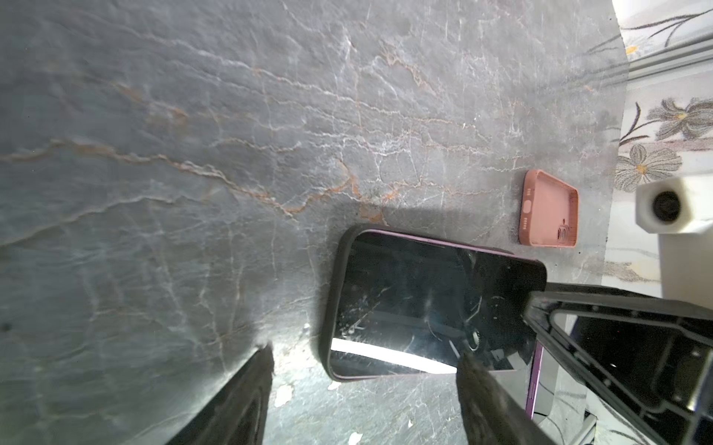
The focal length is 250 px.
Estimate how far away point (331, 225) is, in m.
0.126
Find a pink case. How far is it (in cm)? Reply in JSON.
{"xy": [550, 210], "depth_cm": 29.4}
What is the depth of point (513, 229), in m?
0.247
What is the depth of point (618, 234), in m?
0.561
